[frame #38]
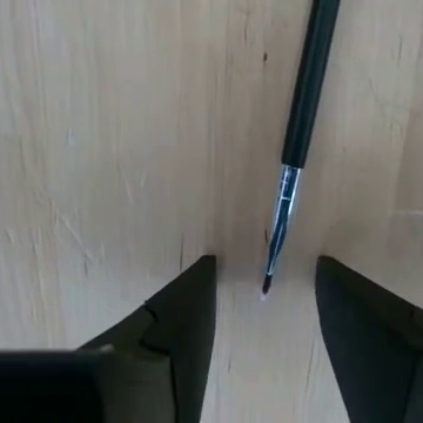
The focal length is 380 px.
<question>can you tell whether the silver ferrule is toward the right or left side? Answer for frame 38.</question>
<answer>right</answer>
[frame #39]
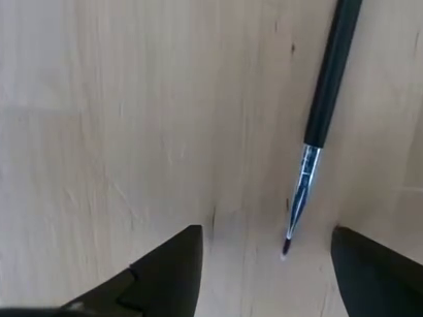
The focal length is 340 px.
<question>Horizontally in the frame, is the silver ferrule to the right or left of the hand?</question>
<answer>right</answer>
